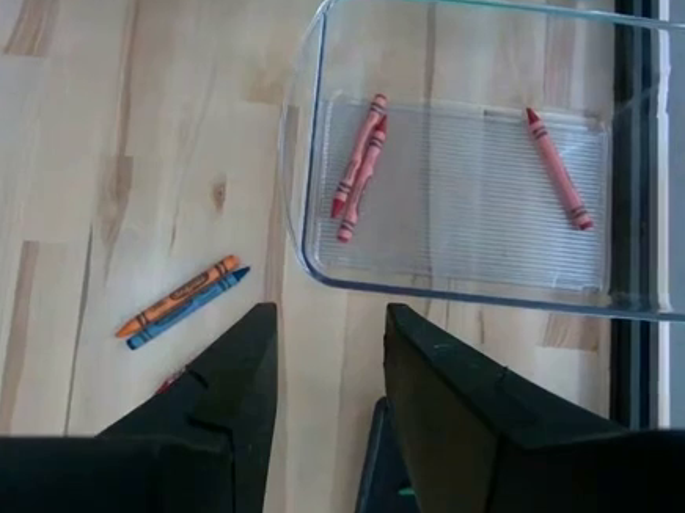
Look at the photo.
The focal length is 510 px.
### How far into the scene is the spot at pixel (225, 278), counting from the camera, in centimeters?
32.9cm

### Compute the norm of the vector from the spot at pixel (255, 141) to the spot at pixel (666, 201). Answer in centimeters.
28.5cm

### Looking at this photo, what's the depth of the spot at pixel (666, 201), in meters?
0.369m

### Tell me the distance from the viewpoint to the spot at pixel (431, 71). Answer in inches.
14.6in

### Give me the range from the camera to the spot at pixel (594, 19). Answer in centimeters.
39.4cm

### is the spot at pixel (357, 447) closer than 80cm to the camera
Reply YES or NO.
YES

